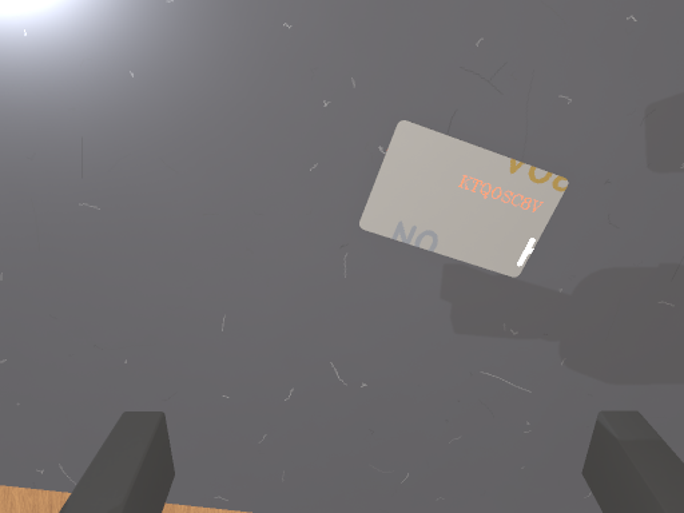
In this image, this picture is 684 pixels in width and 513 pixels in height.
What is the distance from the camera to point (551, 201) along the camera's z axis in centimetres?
24.7

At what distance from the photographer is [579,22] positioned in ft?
0.711

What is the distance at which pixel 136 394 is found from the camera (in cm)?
28.5

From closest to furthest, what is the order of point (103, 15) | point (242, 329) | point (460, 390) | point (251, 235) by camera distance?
point (103, 15) → point (251, 235) → point (242, 329) → point (460, 390)

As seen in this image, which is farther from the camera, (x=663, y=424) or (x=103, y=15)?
(x=663, y=424)

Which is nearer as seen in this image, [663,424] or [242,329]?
[242,329]

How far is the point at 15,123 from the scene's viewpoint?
0.737 feet

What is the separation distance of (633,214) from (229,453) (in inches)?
9.92

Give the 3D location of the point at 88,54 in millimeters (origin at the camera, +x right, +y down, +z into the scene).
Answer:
(-104, -83, 215)

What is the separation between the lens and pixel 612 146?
239 millimetres

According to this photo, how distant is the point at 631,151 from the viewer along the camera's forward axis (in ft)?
0.787

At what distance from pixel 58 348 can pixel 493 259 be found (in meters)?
0.227

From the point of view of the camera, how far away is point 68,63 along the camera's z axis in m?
0.216

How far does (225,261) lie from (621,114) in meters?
0.194

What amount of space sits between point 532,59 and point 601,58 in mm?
30

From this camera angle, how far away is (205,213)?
0.801 ft

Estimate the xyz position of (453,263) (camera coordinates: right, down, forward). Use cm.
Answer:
(5.5, 0.4, 26.0)
